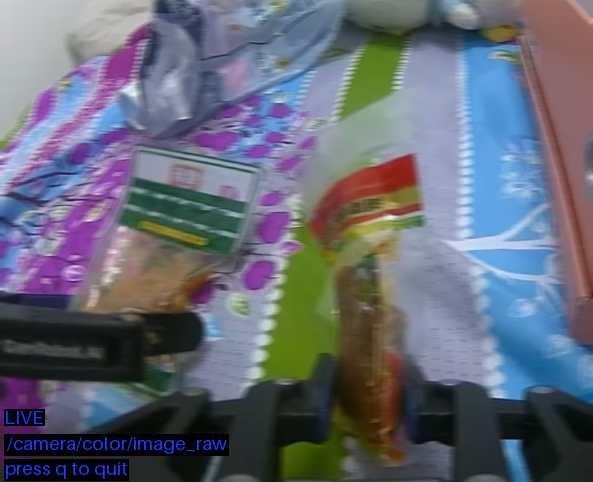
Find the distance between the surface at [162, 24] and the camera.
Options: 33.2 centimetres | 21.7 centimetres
33.2 centimetres
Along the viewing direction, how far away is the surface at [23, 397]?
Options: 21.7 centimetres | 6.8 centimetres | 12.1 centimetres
21.7 centimetres
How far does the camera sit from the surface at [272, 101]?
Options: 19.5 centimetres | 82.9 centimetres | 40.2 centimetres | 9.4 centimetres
40.2 centimetres
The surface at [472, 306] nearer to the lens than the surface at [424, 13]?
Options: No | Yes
Yes
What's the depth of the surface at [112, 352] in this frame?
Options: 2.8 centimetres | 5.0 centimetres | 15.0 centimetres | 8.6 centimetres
15.0 centimetres
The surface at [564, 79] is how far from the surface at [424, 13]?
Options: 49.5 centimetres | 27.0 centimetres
27.0 centimetres
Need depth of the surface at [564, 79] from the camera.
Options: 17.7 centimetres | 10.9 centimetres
17.7 centimetres
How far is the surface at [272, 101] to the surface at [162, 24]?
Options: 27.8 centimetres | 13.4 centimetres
13.4 centimetres
